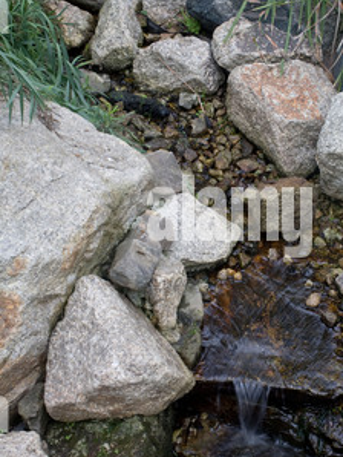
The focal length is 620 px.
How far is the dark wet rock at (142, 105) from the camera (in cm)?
380.9
